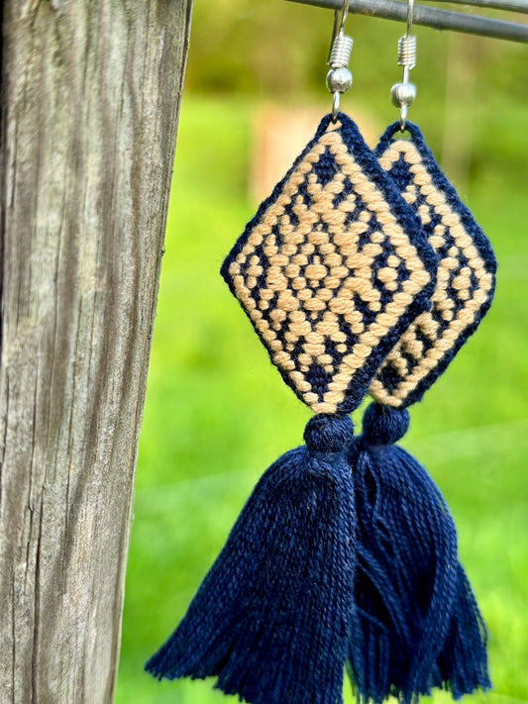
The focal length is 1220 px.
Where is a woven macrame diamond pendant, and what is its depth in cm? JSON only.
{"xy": [328, 273], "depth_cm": 16.1}
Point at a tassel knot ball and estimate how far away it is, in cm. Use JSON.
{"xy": [329, 434], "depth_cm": 16.4}
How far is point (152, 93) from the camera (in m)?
0.14
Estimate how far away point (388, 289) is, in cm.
15.9
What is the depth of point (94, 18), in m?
0.14
